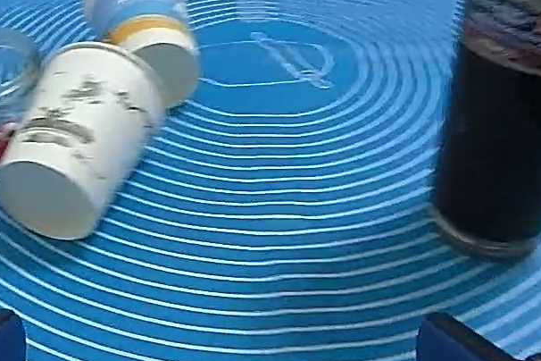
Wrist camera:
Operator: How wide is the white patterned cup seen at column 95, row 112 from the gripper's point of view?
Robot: ~5.7 cm
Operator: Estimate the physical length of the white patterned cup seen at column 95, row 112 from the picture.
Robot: ~9.8 cm
